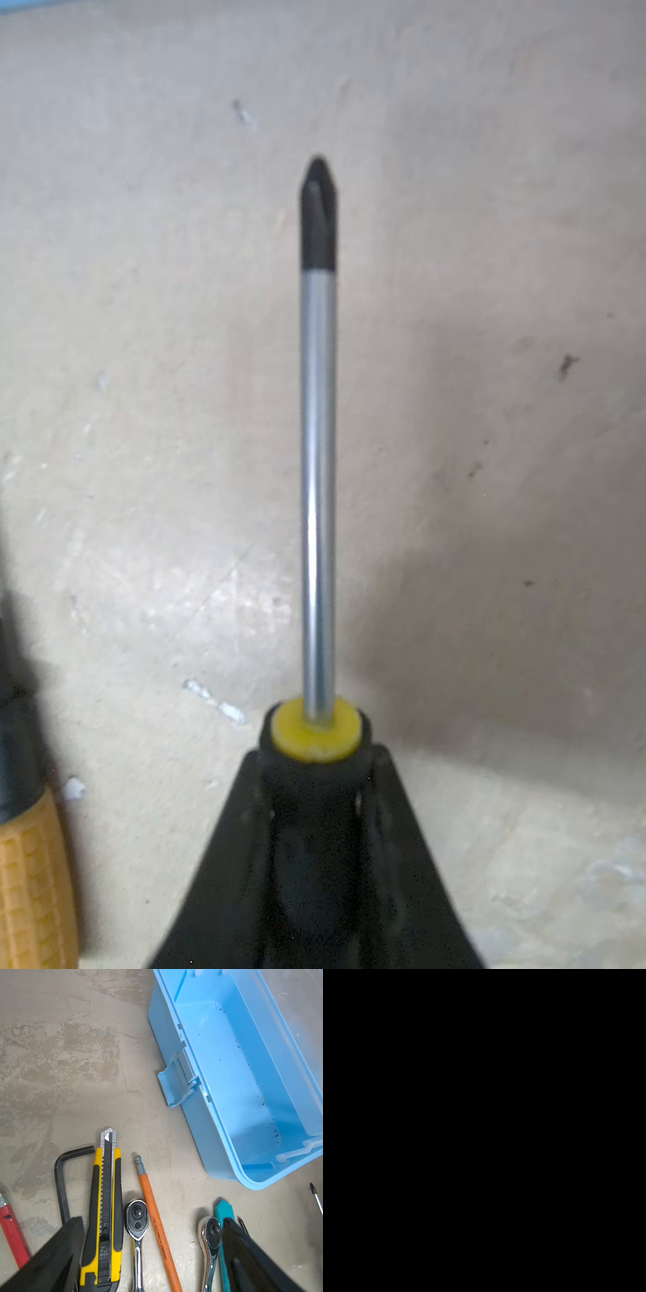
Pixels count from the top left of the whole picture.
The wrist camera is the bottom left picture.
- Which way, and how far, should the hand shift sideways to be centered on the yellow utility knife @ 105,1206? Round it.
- left by 5 cm
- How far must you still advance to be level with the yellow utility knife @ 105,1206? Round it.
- 7 cm
